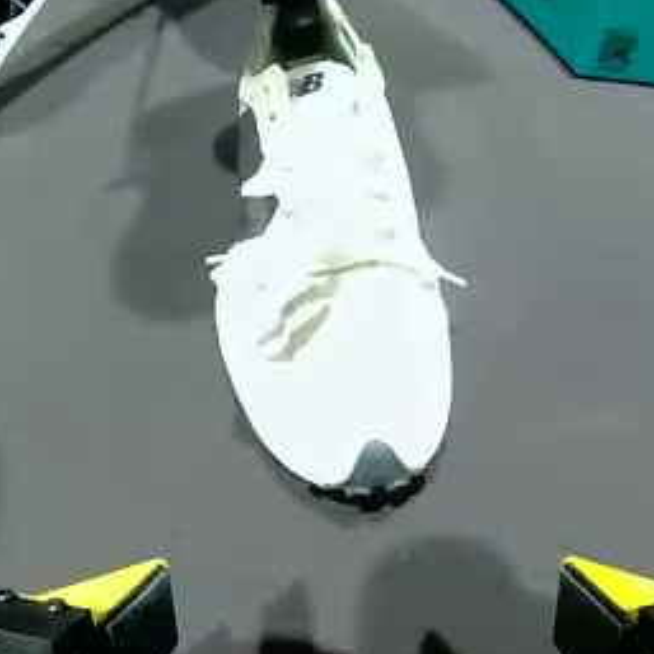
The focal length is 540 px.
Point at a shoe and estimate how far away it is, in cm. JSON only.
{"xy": [334, 324], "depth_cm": 21.1}
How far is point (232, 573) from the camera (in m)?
0.225
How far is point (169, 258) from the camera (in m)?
0.311
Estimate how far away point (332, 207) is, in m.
0.217
